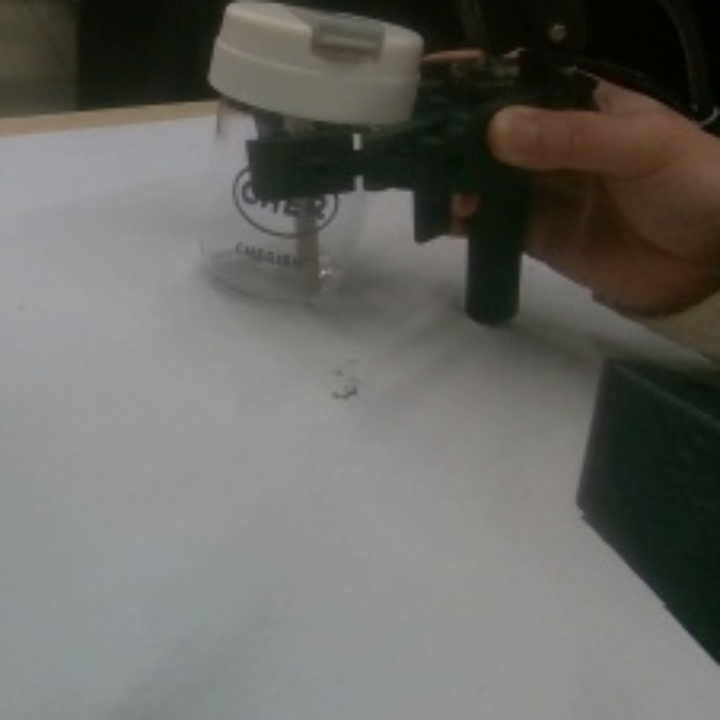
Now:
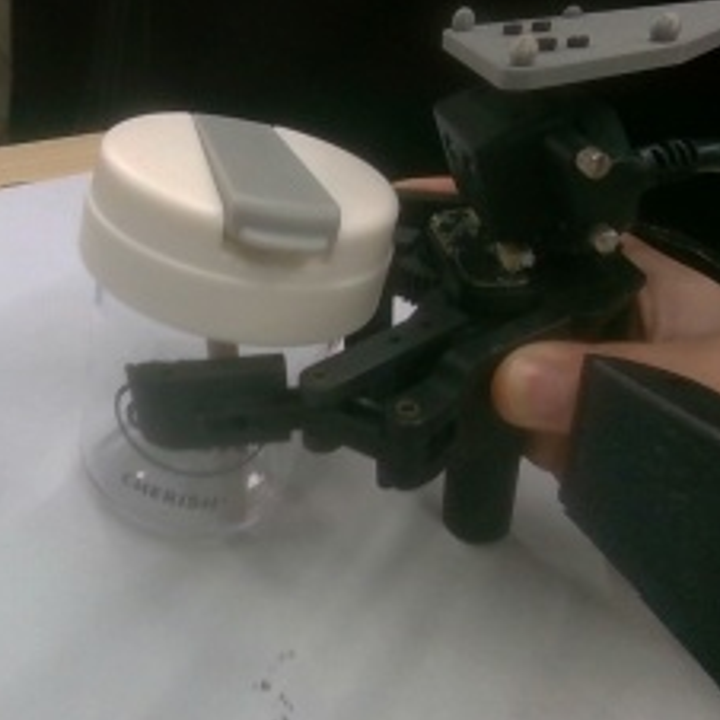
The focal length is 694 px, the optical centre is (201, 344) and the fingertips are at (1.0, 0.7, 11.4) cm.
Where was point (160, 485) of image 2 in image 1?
[263, 248]
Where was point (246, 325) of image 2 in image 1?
[325, 105]
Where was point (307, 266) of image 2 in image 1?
[363, 64]
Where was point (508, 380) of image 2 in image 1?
[497, 124]
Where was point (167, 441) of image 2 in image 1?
[272, 194]
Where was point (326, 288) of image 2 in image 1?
[375, 81]
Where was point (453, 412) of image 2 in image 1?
[462, 145]
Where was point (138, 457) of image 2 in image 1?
[248, 227]
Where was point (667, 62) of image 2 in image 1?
out of view
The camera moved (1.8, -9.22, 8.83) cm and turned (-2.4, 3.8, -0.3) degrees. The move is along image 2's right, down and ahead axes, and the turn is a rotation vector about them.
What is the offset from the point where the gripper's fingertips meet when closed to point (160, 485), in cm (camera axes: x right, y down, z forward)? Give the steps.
Same point in image 1: (263, 248)
Lens distortion: small
Without the rotation = (263, 248) rotated by (2.4, -3.8, 0.3) degrees = (218, 219)
Disparity in y = 219 - 485 = -266 px
Pixels from centre = 219 - 344 = -125 px
Depth = (focal length * move down - pixels from centre * move ahead) / disparity = (694 * (-9.22) - (-125) * 8.83) / (-266) = (-6398.68 - (-1103.75)) / (-266) = -5294.93 / (-266) = 19.9 cm
Right of the camera = (x - centre x) * depth / focal length = (160 - 201) * 19.9 / 694 = -1.2 cm
Down from the camera = (y - centre y) * depth / focal length = (485 - 344) * 19.9 / 694 = 4.0 cm
From the fingertips = (right, down, depth) - fingertips = (-1.2, 4.0, 19.9) - (1.0, 0.7, 11.4) = (-2.2, 3.3, 8.5) cm
Between the fingers? no
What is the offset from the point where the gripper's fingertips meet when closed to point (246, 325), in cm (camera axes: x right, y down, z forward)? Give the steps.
Same point in image 1: (325, 105)
Lens distortion: small
Without the rotation = (325, 105) rotated by (2.4, -3.8, 0.3) degrees = (281, 75)
Disparity in y = 75 - 325 = -250 px
Pixels from centre = 75 - 344 = -269 px
Depth = (focal length * move down - pixels from centre * move ahead) / disparity = (694 * (-9.22) - (-269) * 8.83) / (-250) = (-6398.68 - (-2375.27)) / (-250) = -4023.41 / (-250) = 16.1 cm
Right of the camera = (x - centre x) * depth / focal length = (246 - 201) * 16.1 / 694 = 1.0 cm
Down from the camera = (y - centre y) * depth / focal length = (325 - 344) * 16.1 / 694 = -0.4 cm
From the fingertips = (right, down, depth) - fingertips = (1.0, -0.4, 16.1) - (1.0, 0.7, 11.4) = (0.0, -1.1, 4.7) cm
Between the fingers? no
